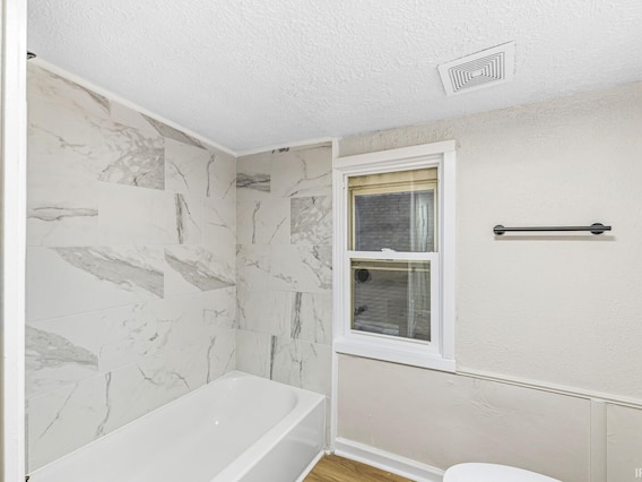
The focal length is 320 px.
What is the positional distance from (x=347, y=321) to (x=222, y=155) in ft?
5.00

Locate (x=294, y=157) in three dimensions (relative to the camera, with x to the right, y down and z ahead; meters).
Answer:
(-0.19, -0.60, 2.26)

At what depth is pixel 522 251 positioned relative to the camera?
1.64 m

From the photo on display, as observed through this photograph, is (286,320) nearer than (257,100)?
No

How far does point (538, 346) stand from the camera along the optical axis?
5.27 feet

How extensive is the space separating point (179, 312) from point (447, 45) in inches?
78.8

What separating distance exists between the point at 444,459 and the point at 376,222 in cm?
142

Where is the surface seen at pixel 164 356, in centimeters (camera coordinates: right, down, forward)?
(-97, 71, 190)

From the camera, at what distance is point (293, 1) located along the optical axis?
1004mm

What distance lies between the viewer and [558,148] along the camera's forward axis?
1.58m

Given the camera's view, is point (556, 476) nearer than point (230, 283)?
Yes

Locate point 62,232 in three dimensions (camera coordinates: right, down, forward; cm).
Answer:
(-121, -4, 142)

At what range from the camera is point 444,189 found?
181cm

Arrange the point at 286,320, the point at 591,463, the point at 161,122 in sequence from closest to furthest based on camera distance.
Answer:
1. the point at 591,463
2. the point at 161,122
3. the point at 286,320

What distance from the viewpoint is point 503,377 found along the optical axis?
1665 millimetres

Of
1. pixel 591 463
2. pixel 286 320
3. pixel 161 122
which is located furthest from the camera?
pixel 286 320

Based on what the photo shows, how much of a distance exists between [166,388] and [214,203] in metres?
1.26

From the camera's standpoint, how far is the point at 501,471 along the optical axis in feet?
4.64

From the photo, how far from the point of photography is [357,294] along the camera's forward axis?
2.16 metres

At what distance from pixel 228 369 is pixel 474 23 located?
8.24ft

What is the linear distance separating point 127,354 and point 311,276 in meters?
1.18

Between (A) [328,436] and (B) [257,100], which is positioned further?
(A) [328,436]

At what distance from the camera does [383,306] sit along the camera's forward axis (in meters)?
2.07
